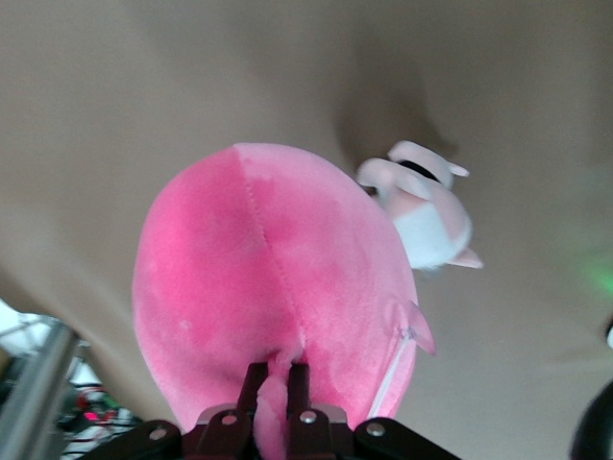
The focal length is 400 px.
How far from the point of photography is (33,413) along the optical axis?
454 mm

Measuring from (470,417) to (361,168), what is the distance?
735 mm

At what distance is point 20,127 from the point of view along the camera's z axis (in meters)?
0.450

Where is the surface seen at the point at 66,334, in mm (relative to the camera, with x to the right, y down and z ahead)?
(-347, 151, 573)

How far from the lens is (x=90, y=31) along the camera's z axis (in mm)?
417

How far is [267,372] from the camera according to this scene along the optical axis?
15.1 centimetres

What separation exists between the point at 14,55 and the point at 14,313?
35.4 centimetres

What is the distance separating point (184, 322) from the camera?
0.576 feet

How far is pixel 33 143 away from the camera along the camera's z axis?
46.1 centimetres

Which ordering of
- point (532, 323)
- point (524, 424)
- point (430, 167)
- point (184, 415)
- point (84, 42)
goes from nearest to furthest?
point (184, 415), point (84, 42), point (430, 167), point (532, 323), point (524, 424)

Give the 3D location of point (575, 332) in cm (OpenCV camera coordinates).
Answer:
(57.1, 21.7, 84.5)

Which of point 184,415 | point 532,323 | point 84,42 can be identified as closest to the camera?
point 184,415

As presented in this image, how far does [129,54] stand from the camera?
43.5cm

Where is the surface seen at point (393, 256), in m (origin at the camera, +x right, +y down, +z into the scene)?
(0.043, 0.013, 0.199)

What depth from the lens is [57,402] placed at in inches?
19.27

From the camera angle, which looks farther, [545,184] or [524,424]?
[524,424]

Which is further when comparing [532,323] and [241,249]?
[532,323]

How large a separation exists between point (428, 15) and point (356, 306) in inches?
16.81

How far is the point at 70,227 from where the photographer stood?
20.49 inches

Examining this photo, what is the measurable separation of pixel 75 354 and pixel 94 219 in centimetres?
20.9

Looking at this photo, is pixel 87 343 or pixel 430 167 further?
pixel 87 343

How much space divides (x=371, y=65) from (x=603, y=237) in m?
0.543

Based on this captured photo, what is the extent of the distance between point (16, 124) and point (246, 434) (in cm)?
49.0
